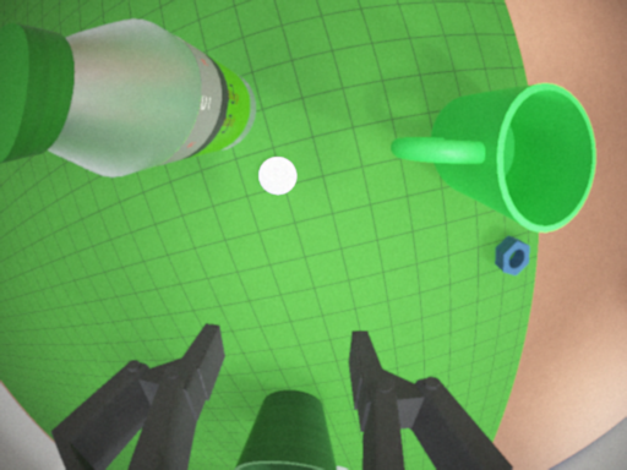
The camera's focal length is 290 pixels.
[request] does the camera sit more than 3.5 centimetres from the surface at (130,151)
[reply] yes
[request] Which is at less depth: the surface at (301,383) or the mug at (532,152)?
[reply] the mug at (532,152)
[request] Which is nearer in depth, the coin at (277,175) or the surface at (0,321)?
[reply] the coin at (277,175)
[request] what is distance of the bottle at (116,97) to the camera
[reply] 5.3 centimetres
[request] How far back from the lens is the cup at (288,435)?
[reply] 19.1 centimetres
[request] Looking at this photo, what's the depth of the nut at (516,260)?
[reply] 19.2 centimetres
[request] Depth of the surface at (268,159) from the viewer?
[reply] 17.5 centimetres
